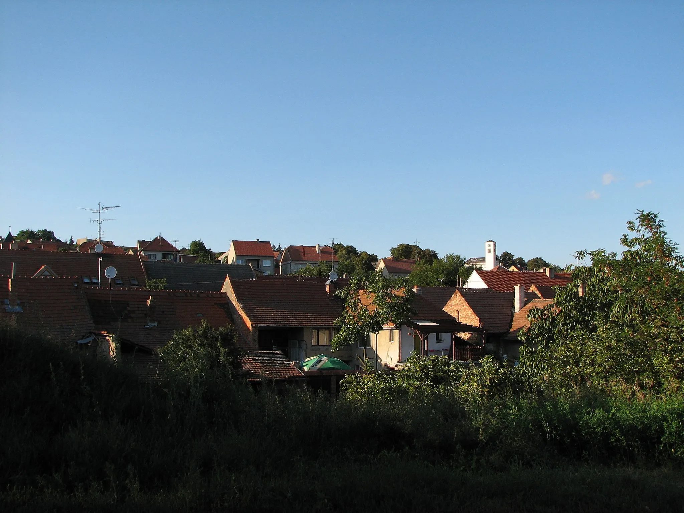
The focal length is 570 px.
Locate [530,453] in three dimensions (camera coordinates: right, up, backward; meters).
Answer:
(2.88, -3.01, -8.69)

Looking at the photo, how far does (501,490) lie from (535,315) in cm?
1158

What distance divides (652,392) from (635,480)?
5808mm

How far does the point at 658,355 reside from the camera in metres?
12.9

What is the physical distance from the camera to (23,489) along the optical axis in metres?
5.85

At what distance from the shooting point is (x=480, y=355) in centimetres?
2814

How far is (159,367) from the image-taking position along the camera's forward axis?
14.7 meters

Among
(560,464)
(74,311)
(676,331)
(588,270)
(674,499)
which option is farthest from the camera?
(74,311)

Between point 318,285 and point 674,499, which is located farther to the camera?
point 318,285

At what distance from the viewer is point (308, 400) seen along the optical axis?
895 centimetres

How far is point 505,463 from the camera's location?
27.0 ft

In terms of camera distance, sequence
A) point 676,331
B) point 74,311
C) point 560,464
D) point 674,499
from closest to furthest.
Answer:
point 674,499 < point 560,464 < point 676,331 < point 74,311

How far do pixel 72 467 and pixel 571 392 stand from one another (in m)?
10.3

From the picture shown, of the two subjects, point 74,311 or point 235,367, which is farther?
point 74,311

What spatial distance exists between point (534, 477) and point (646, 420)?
3.43 metres

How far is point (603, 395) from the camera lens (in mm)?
12727

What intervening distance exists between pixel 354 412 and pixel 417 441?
1095 mm

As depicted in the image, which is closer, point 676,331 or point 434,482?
point 434,482

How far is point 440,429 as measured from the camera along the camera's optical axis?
8766mm

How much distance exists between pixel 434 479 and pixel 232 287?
20.7 m

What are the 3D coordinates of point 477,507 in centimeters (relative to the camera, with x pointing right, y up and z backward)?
(152, -283, -642)

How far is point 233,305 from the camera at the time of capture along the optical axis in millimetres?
26500

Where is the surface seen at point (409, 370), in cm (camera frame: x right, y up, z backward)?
(190, -322, -1606)
